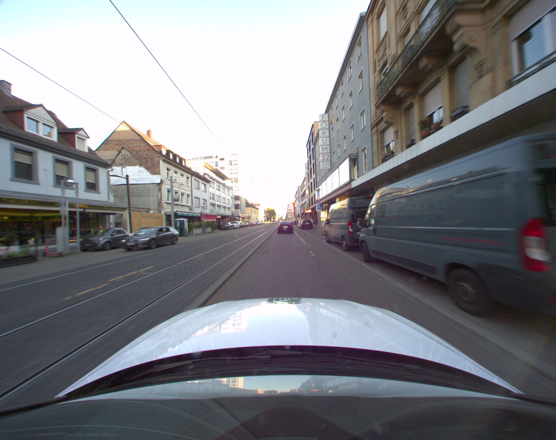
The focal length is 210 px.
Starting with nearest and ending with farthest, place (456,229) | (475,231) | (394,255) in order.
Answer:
1. (475,231)
2. (456,229)
3. (394,255)

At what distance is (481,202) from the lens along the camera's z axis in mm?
2911

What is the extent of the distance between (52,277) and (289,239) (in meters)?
12.3

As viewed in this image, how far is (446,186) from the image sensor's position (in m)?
3.54

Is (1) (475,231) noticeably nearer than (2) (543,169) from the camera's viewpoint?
No

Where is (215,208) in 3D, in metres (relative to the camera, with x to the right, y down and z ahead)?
(-16.12, -2.55, 50.09)

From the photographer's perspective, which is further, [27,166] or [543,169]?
[27,166]

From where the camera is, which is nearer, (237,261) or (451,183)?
(451,183)

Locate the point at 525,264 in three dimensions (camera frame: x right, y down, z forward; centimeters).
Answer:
(283, 52, 241)

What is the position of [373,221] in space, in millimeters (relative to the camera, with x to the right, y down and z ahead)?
(2941, 98, 6674)

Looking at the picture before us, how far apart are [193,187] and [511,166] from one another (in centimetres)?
4018

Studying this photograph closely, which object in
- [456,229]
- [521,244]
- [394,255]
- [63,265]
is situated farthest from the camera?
[63,265]

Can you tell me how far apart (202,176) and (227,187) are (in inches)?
799

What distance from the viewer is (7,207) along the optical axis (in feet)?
36.3

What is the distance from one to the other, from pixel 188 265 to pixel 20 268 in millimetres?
8153

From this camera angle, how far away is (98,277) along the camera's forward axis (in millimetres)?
6054

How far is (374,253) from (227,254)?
6097mm

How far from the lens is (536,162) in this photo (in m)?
2.44

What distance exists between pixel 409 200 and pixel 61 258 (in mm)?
16376

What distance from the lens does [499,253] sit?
2681 millimetres

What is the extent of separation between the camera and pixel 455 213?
3320 mm

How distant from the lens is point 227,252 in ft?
32.8

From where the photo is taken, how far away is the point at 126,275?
6005 millimetres
